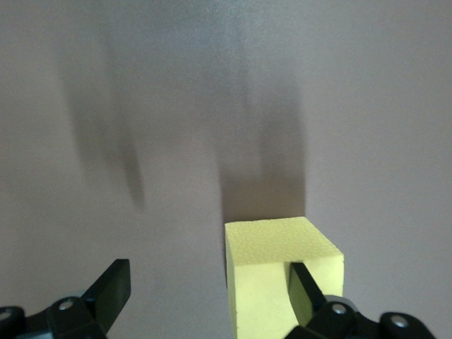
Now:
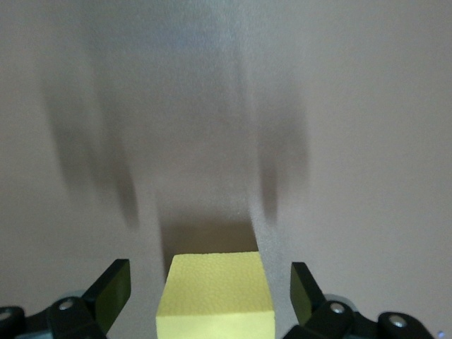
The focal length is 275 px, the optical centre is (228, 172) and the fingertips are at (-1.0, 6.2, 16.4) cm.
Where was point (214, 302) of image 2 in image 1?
[285, 254]
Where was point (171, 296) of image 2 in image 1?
[240, 251]
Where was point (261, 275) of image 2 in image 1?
[316, 232]
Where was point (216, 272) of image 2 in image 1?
[272, 233]
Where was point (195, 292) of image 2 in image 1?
[262, 247]
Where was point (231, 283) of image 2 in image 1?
[291, 239]
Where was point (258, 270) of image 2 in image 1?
[312, 229]
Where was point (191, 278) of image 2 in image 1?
[251, 238]
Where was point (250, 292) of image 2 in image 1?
[313, 243]
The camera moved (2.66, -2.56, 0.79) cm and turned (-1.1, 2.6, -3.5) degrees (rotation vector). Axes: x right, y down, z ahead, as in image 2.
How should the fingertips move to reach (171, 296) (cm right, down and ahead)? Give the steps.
Match in image 1: (240, 251)
Lens distortion: small
Corrected for the turn = (240, 251) rotated by (1.1, -2.6, 3.5) degrees = (223, 245)
Parallax in x = 223 - 171 = 52 px
Pixels from centre = 223 - 228 = -5 px
Depth = (focal length * move right - pixels from centre * move ahead) / parallax = (275 * 2.66 - (-5) * 0.79) / 52 = (731.5 - (-3.95)) / 52 = 735.45 / 52 = 14.1 cm
Right of the camera = (x - centre x) * depth / focal length = (171 - 228) * 14.1 / 275 = -2.9 cm
Down from the camera = (y - centre y) * depth / focal length = (296 - 172) * 14.1 / 275 = 6.4 cm
From the fingertips = (right, down, depth) - fingertips = (-2.9, 6.4, 14.1) - (-1.0, 6.2, 16.4) = (-1.9, 0.2, -2.3) cm
Would the fingertips close on that exact spot? yes
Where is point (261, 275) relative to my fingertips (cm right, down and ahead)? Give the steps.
Match in image 1: (316, 232)
Lens distortion: small
Corrected for the turn = (316, 232) rotated by (1.1, -2.6, 3.5) degrees = (299, 231)
Parallax in y = 231 - 275 = -44 px
Pixels from centre = 231 - 172 = 59 px
Depth = (focal length * move down - pixels from centre * move ahead) / parallax = (275 * (-2.56) - 59 * 0.79) / (-44) = (-704 - 46.61) / (-44) = -750.61 / (-44) = 17.1 cm
Right of the camera = (x - centre x) * depth / focal length = (261 - 228) * 17.1 / 275 = 2.1 cm
Down from the camera = (y - centre y) * depth / focal length = (275 - 172) * 17.1 / 275 = 6.4 cm
From the fingertips = (right, down, depth) - fingertips = (2.1, 6.4, 17.1) - (-1.0, 6.2, 16.4) = (3.1, 0.2, 0.7) cm
Would the fingertips close on that exact spot? maybe
